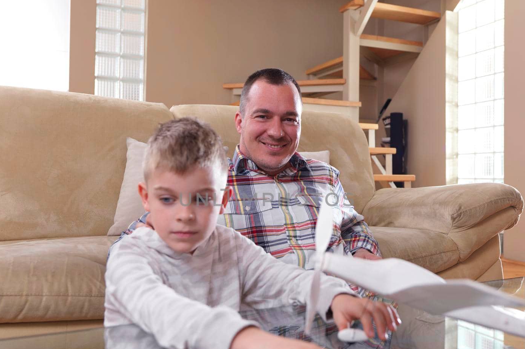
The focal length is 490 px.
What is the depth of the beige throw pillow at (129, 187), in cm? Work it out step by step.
Opposite edges: (133, 138), (113, 236)
Real size ≈ 32.6 cm
Size in the image = √((133 − 113)² + (236 − 138)²) = 100 px
Depth = focal length × real size ÷ size in the image = 490 × 32.6 ÷ 100 = 159.7 cm
